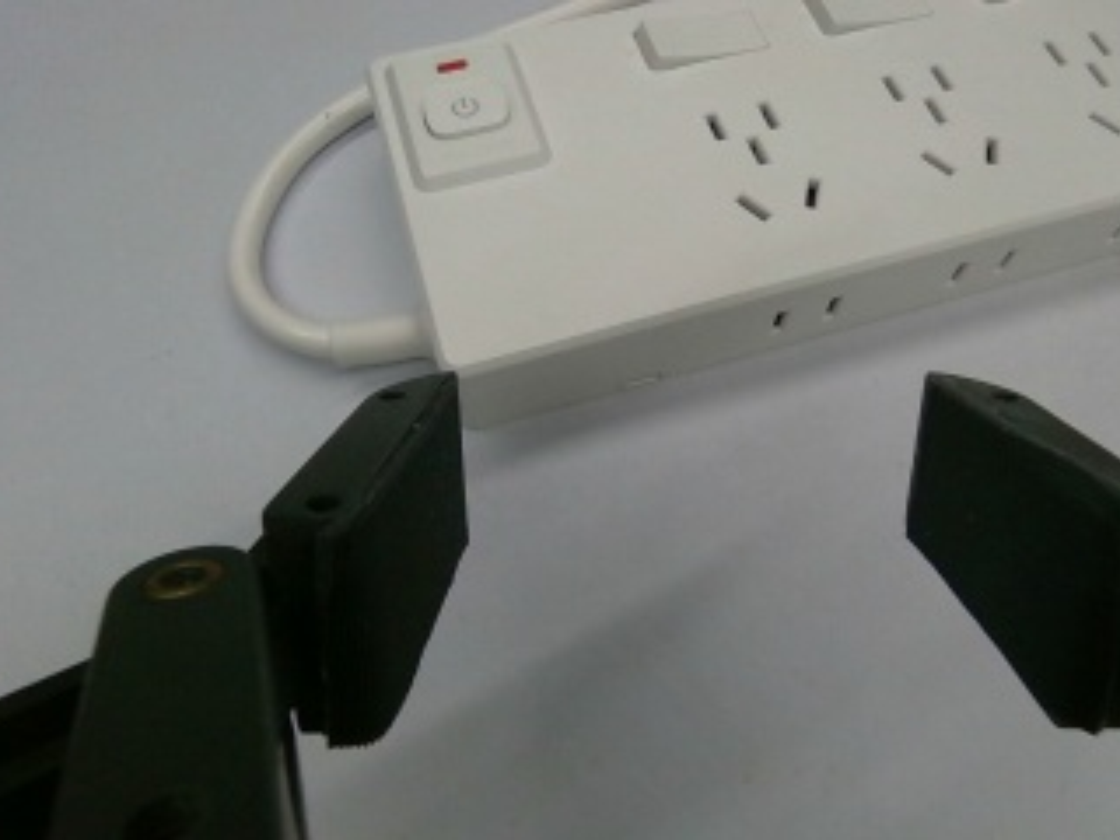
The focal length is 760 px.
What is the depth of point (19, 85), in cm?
19.4
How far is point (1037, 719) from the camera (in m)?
0.145
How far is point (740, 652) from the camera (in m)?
0.148
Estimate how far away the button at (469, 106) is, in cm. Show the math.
Actual size ~ 1.8 cm
Endpoints: (424, 116), (506, 99)
Size in pixels = sqrt((506 - 424)**2 + (116 - 99)**2) = 84 px
Distance from the camera = focal length * actual size / size in pixels = 760 * 1.8 / 84 = 16.3 cm
